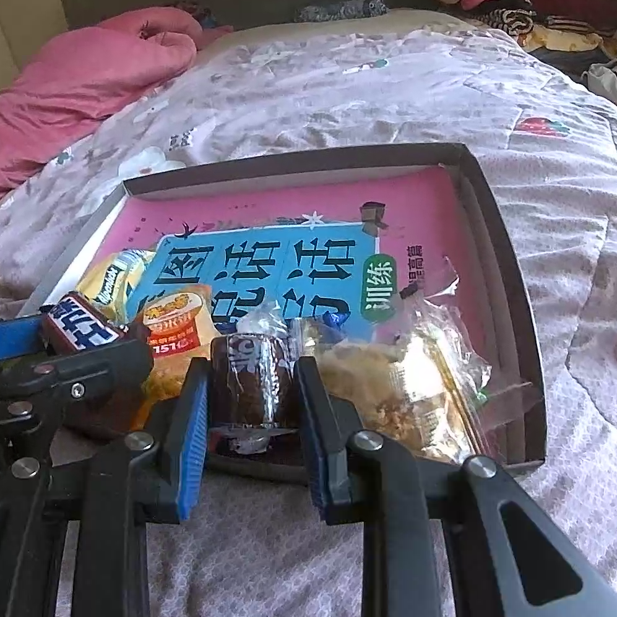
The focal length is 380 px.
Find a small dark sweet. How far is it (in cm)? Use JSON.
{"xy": [254, 392], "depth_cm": 10.3}
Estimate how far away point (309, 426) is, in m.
0.09
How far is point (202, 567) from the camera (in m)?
0.12
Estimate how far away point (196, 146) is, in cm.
43.5
